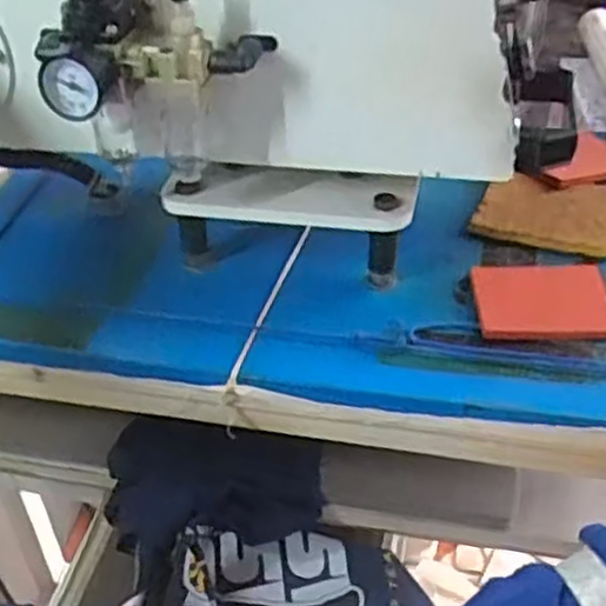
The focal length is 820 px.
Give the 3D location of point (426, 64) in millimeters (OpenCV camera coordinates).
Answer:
(77, -149, 531)

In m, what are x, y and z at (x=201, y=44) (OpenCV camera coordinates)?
(-0.063, -0.158, 0.514)

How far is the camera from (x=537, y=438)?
534 millimetres

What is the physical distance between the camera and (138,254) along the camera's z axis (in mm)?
737

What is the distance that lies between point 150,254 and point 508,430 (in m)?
0.361

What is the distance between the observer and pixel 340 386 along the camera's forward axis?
547 mm

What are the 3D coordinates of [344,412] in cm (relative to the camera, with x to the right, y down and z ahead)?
(2.8, 7.5, 55.2)

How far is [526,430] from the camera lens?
53.1cm

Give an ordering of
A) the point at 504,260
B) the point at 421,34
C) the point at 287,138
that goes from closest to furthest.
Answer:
the point at 421,34 < the point at 287,138 < the point at 504,260

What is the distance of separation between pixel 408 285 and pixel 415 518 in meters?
0.180

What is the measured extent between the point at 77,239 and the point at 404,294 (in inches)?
12.01

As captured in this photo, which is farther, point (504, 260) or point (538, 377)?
point (504, 260)

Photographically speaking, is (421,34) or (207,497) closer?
(421,34)

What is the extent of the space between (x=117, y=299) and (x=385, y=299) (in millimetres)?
268

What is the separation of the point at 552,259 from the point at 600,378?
0.471ft

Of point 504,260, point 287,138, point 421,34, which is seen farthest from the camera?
point 504,260

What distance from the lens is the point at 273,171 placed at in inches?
23.80

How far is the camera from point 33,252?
736mm

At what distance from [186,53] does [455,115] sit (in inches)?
6.99

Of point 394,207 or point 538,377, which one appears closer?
point 538,377

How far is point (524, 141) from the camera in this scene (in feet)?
1.823

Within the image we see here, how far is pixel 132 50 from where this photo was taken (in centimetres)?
51.6

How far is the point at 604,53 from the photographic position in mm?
2103
